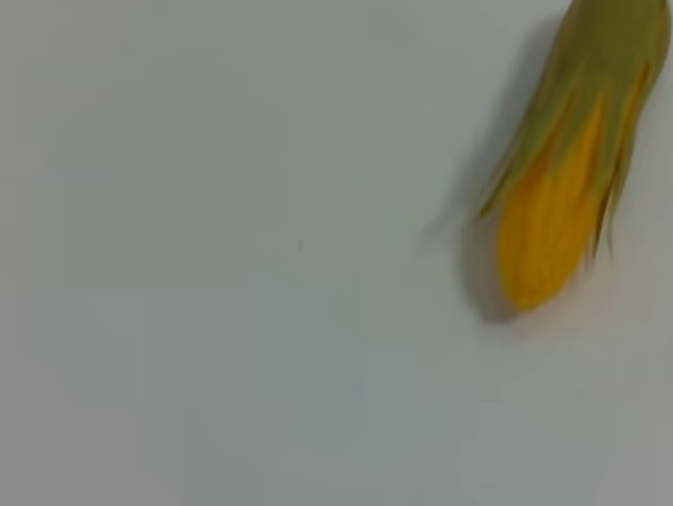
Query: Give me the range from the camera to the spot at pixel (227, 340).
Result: 44.2 centimetres
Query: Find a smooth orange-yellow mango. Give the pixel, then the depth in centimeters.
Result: I can't see the smooth orange-yellow mango here.
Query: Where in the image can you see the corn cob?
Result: (578, 140)
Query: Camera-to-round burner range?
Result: I don't see any round burner in this image.
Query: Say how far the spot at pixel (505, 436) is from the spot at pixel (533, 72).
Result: 19.9 centimetres
